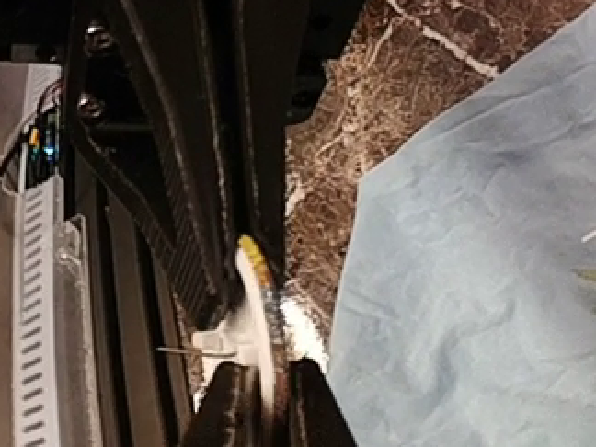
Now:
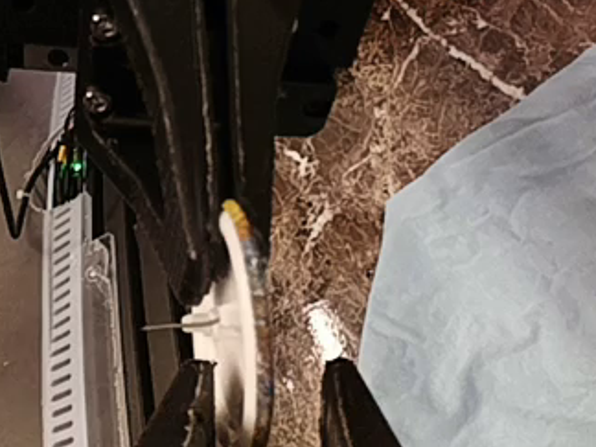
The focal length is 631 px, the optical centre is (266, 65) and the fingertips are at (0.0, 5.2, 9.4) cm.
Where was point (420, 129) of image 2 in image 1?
[393, 108]
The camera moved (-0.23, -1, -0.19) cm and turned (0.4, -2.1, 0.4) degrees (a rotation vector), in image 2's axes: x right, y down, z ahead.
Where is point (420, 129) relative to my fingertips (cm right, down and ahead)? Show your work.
Same point in image 1: (393, 108)
Lens distortion: too large to triangulate
Depth ≈ 33.8 cm
Right of the camera ≈ 8.4 cm
Down from the camera ≈ 3.5 cm
From the fingertips = (right, down, depth) - fingertips = (8.4, 3.5, 33.8) - (0.0, 5.2, 9.4) = (8.4, -1.7, 24.4) cm
Between the fingers? no
